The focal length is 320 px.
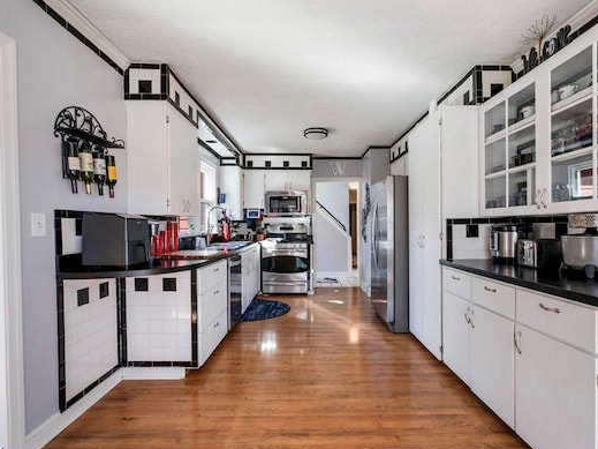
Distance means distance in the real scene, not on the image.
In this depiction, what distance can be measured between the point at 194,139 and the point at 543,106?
2896 millimetres

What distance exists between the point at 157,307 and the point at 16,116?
1495 millimetres

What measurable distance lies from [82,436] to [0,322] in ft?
2.63

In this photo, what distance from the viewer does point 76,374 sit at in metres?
2.03

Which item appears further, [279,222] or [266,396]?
[279,222]

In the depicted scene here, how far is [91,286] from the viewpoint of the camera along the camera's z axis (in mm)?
2171

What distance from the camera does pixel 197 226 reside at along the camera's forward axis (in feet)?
13.8

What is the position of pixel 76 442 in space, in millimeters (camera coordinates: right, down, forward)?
(-1204, 1182, 1787)

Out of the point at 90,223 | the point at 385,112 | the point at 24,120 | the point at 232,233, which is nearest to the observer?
the point at 24,120

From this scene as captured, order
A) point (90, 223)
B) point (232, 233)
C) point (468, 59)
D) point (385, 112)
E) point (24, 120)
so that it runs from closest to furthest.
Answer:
point (24, 120), point (90, 223), point (468, 59), point (385, 112), point (232, 233)

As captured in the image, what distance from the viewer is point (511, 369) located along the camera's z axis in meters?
1.72

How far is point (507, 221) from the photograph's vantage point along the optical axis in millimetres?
2554

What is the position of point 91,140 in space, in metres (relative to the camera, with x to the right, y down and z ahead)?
(-1.36, -0.55, 2.14)

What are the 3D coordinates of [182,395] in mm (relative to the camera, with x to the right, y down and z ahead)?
(-800, 1176, 2246)

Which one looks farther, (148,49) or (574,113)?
(148,49)

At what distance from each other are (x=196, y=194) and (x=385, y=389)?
248 centimetres

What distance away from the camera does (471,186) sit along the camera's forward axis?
8.51 ft

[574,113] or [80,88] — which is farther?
[80,88]

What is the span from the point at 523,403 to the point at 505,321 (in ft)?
1.32

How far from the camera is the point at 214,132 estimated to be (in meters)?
4.03

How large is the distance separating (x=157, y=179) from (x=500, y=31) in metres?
2.76

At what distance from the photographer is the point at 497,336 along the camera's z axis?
183 cm

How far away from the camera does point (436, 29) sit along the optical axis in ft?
6.84
